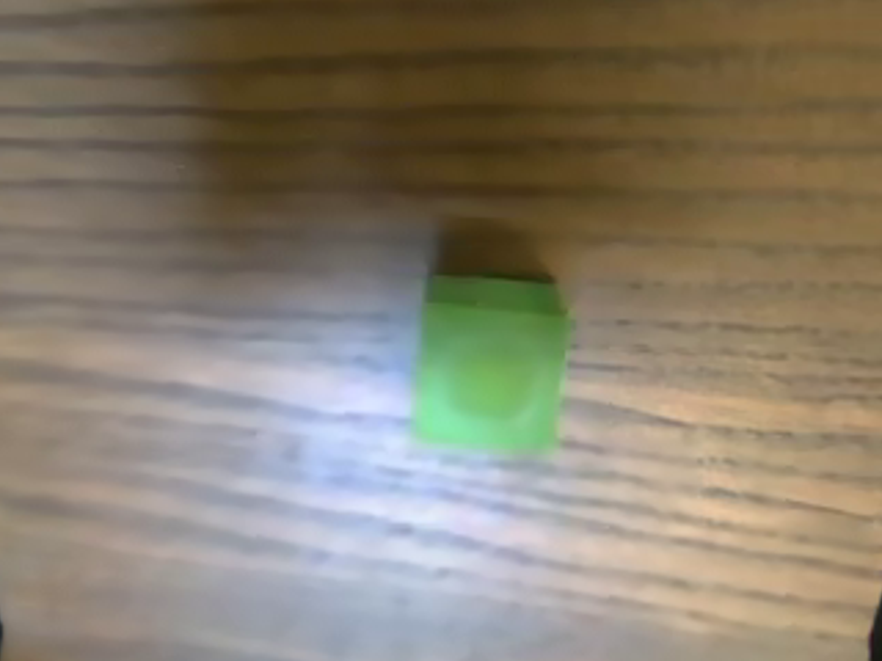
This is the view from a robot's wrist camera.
Q1. The green cube: left or right of the hand?
A1. right

Q2. What's the approach distance from the fingertips to the green cube? No need to be exact.
A2. 7 cm

